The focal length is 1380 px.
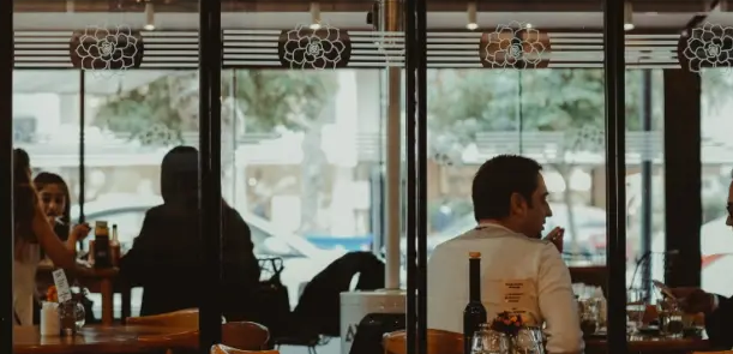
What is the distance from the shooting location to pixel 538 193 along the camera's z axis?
499 centimetres

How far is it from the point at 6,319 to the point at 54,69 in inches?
39.3

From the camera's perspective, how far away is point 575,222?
5.54 m

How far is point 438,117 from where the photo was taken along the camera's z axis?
17.9 ft

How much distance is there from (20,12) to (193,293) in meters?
1.29

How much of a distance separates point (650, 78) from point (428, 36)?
95 centimetres

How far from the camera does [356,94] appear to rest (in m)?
5.49

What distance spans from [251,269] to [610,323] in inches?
56.5

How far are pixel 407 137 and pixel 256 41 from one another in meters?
0.71

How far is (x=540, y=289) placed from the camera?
468cm

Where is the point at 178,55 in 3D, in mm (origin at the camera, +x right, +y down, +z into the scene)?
(-746, -480, 5422)

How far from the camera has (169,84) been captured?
5428 mm

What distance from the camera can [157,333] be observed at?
17.5ft

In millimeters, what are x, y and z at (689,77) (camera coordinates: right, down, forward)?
(1331, -412, 5722)

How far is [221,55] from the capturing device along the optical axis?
5.39 meters

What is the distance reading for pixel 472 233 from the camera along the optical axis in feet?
16.2

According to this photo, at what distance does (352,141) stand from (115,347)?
4.01ft

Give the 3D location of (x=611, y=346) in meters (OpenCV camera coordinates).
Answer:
(0.97, 0.67, 5.49)
